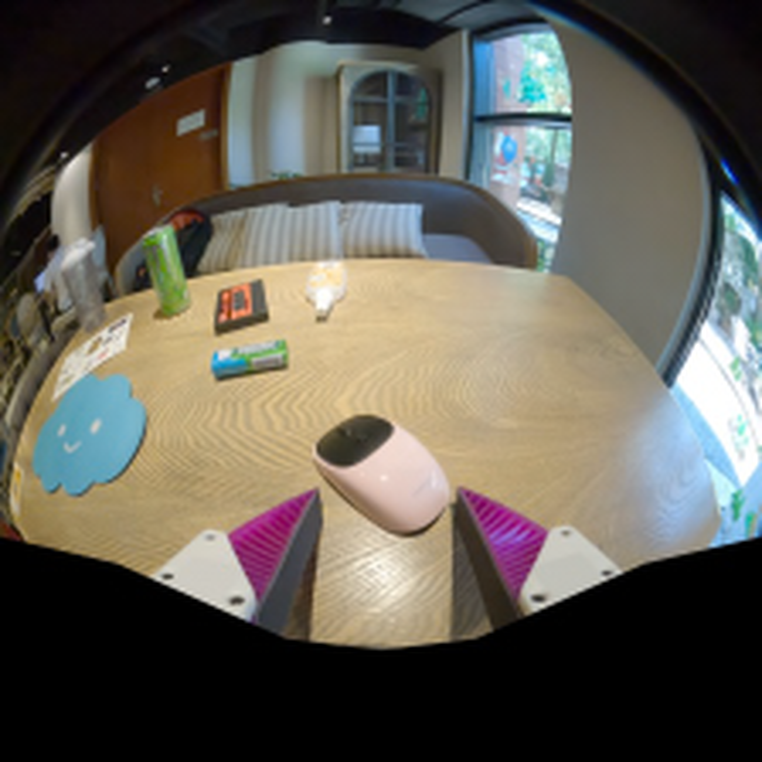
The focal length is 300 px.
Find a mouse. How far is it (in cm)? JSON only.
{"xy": [379, 467], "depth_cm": 19.1}
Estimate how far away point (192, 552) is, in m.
0.079
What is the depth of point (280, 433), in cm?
24.4
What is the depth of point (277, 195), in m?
1.195
